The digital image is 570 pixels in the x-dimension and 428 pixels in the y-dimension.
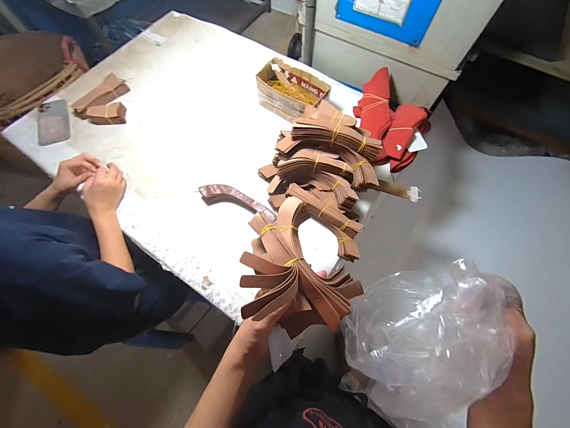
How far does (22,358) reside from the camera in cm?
125.5

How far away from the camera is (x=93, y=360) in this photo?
1.266 metres

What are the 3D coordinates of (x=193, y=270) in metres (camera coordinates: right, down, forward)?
(-0.218, 0.134, 0.588)

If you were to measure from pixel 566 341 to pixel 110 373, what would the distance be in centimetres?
195.0

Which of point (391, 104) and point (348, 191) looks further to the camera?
point (391, 104)

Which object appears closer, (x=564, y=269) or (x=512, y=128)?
(x=564, y=269)

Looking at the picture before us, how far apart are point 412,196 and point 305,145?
30.0 centimetres

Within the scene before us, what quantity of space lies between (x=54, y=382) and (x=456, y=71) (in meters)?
2.173

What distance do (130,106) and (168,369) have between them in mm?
1251

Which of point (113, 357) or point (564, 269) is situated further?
point (113, 357)

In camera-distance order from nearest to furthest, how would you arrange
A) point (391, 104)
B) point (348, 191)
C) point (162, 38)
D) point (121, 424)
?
1. point (348, 191)
2. point (391, 104)
3. point (162, 38)
4. point (121, 424)

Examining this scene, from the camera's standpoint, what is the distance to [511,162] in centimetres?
104.0

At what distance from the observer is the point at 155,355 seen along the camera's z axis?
1.278 meters

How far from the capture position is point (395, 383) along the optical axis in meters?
0.342

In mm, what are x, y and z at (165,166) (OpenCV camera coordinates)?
(-346, -136, 714)

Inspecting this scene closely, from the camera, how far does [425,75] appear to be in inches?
28.14

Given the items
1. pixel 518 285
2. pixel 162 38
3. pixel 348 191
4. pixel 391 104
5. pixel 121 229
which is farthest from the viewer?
pixel 518 285

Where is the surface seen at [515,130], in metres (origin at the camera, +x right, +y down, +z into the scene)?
(1.003, -0.364, 1.075)

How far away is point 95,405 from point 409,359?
5.365 ft

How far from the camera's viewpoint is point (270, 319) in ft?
1.060

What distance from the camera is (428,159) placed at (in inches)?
42.74

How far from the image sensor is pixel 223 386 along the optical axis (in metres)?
0.337

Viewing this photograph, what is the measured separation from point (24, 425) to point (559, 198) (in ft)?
9.057
